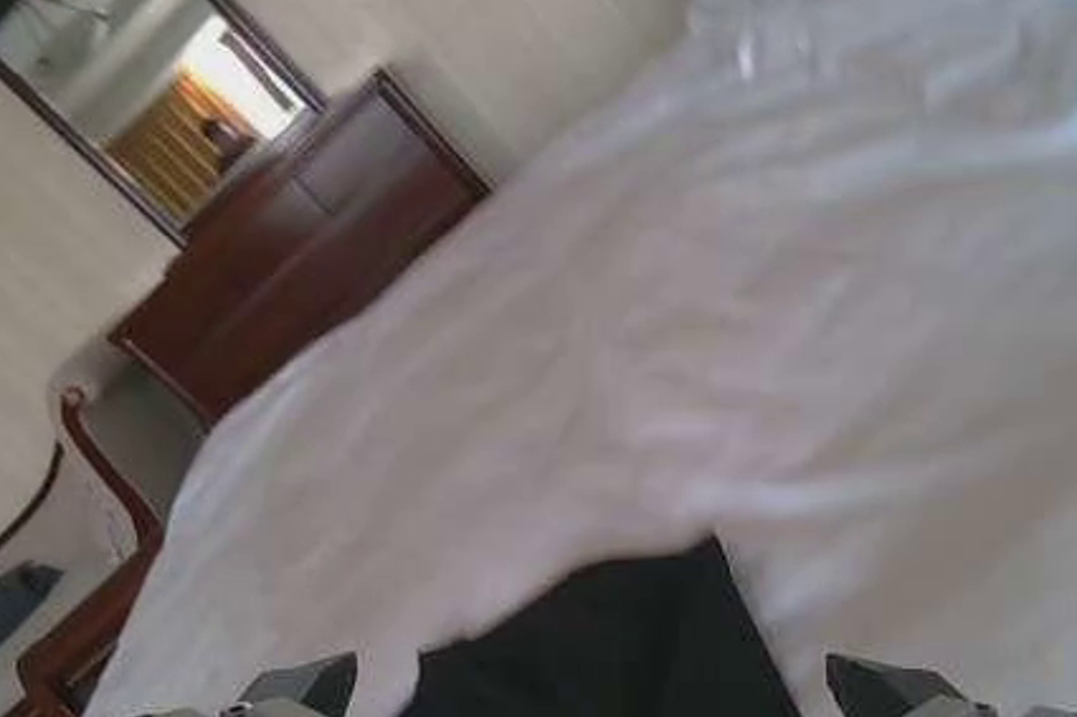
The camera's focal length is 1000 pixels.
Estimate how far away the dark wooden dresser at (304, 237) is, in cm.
296.5
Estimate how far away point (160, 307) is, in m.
2.883
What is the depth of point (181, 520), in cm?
131.6
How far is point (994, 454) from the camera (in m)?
0.361
